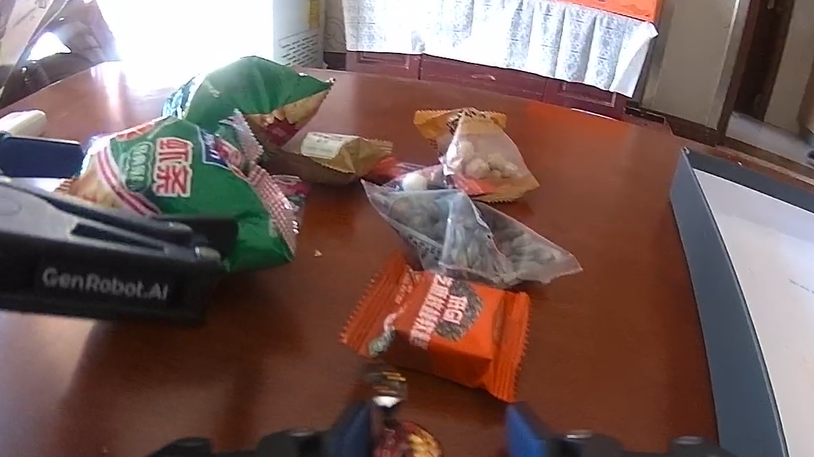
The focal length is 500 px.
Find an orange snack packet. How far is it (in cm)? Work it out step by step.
Position in the image: (462, 331)
Opposite edges: (362, 298), (524, 350)
Apparent size = √((524 − 362)² + (350 − 298)²) = 170 px
Physical size ≈ 7.1 cm
Depth = focal length × physical size ÷ apparent size = 500 × 7.1 ÷ 170 = 20.9 cm
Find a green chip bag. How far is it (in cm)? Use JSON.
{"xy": [276, 99], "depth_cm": 31.1}
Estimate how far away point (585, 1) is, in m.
1.586
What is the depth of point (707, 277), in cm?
23.9
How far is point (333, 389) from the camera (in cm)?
19.1
